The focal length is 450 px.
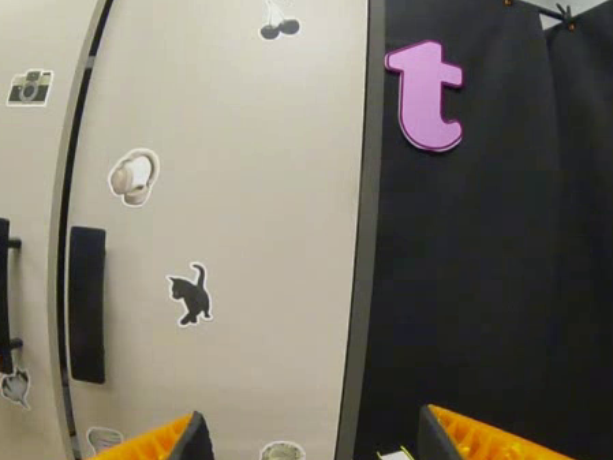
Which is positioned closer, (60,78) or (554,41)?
(60,78)

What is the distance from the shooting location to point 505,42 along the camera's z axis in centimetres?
87.8

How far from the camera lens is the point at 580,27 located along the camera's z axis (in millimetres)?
831

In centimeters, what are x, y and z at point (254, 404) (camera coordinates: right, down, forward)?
(-4.3, 16.5, 33.7)

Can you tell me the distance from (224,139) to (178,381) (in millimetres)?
224

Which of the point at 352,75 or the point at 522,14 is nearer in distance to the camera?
the point at 352,75

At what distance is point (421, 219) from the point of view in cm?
82.2

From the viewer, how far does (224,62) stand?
34.1 cm

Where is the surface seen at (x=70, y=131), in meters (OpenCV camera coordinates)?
(-0.194, -0.090, 0.315)

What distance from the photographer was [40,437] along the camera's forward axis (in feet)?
0.94

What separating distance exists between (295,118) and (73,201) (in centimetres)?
19.7

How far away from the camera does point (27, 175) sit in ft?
1.00

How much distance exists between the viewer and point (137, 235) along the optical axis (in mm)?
320

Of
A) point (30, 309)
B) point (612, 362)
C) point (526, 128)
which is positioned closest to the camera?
point (30, 309)

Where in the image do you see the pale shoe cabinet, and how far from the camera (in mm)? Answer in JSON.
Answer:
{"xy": [238, 122], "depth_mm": 341}

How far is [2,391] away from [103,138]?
0.860 ft

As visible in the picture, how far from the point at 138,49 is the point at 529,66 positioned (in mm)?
905

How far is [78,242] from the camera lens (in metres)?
0.27
